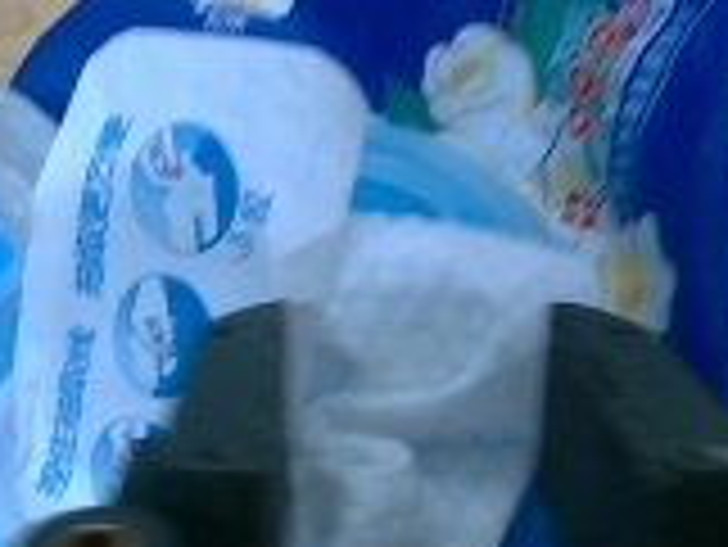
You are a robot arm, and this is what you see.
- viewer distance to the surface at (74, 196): 11.8 cm
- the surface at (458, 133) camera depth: 13.9 cm
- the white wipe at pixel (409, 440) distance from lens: 9.0 cm
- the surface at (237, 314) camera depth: 9.4 cm
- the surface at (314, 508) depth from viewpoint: 8.3 cm
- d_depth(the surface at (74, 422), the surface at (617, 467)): 2.3 cm
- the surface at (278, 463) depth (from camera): 7.2 cm
